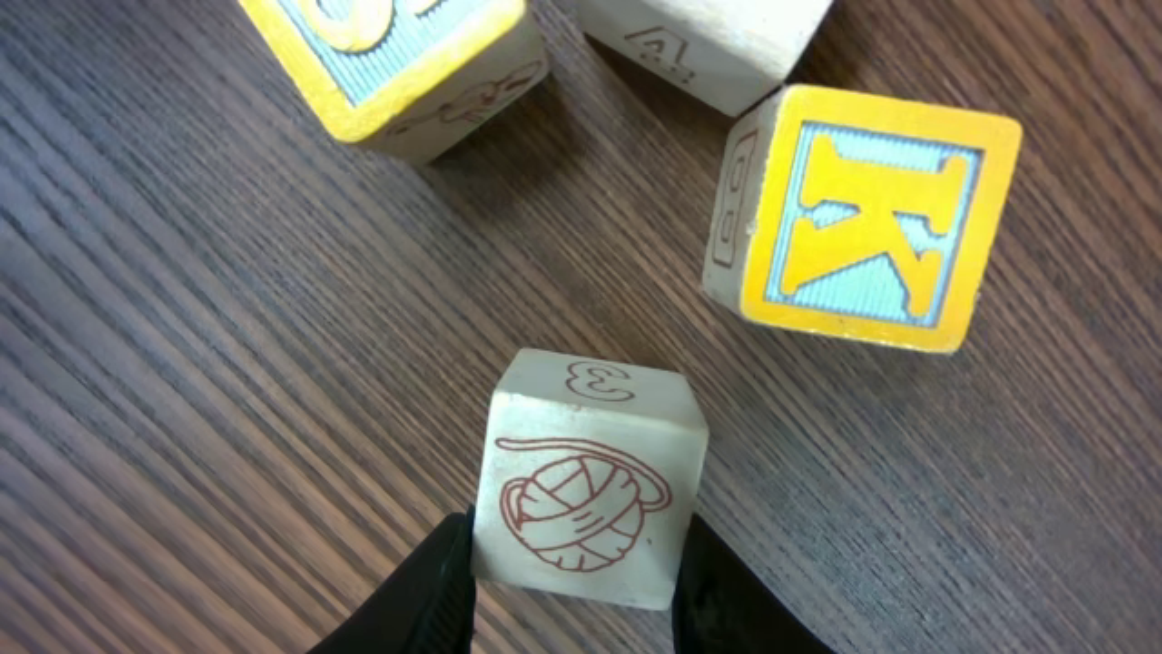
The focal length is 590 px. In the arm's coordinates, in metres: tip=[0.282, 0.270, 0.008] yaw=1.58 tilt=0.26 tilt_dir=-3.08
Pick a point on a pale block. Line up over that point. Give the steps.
Pale block: pixel (594, 447)
Where the gripper would land: (574, 541)
Error right in the picture ≈ 0.003 m
Error up in the picture ≈ 0.020 m
Picture right, in the arm's axes = (cos(yaw), sin(yaw)) = (cos(1.58), sin(1.58)) = (-0.009, 1.000)
Picture up, in the arm's axes = (-sin(yaw), cos(yaw)) = (-1.000, -0.009)
Move = error right * picture right + error up * picture up = 0.003 * (-0.009, 1.000) + 0.020 * (-1.000, -0.009) = (-0.020, 0.003) m
New position = tip + move = (0.282, 0.270) + (-0.020, 0.003) = (0.262, 0.273) m
Distance to move = sqrt((-0.020)^2 + 0.003^2) = 0.02022 m
Lined up to begin with (within 0.02 m)? 0.02022 >= 0.02, so no
